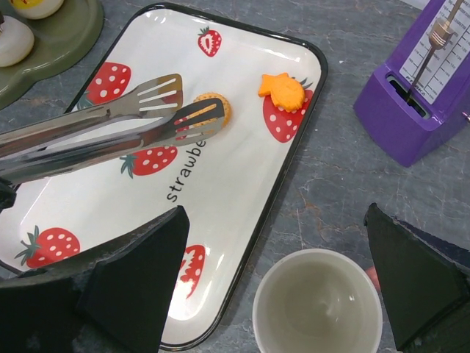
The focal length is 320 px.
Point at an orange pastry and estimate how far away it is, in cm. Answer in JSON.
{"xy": [282, 87], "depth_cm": 35.1}
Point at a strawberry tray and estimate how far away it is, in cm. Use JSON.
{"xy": [217, 176], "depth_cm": 34.0}
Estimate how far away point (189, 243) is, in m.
0.32
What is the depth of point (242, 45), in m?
0.39
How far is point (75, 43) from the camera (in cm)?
39.9
